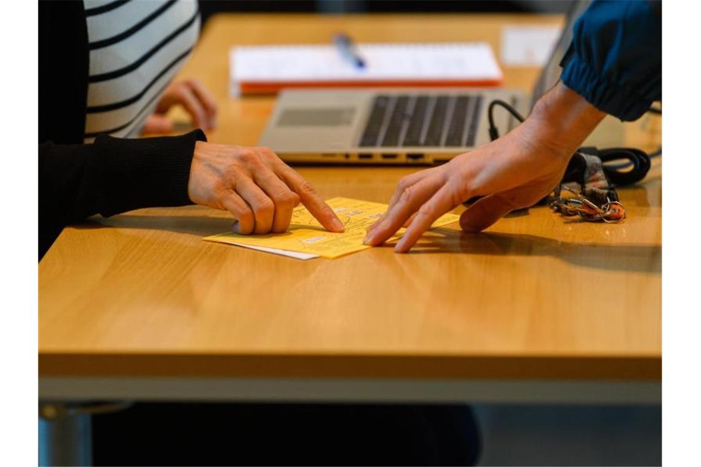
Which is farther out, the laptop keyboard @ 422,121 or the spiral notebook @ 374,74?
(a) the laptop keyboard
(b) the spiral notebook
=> b
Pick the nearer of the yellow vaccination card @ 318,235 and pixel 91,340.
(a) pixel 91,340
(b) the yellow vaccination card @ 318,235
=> a
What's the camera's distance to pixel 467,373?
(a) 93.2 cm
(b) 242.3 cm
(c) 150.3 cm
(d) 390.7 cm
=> a
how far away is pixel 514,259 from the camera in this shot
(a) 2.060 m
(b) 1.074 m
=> b
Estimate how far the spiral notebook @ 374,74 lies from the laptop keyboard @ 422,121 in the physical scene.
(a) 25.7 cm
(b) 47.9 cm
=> a
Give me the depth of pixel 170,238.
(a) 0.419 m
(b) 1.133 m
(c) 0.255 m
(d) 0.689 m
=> b
